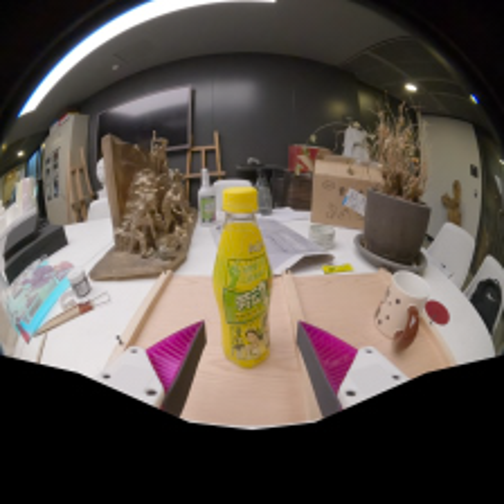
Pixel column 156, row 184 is 0.207 m above the tabletop.
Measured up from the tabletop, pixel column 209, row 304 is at 0.000 m.
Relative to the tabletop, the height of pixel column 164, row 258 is 0.040 m.
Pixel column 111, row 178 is 0.258 m above the tabletop.
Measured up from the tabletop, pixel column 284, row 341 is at 0.000 m.
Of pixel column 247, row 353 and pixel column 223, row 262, pixel column 247, row 353 is lower.
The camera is 0.251 m above the tabletop.
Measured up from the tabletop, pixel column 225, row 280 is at 0.147 m.
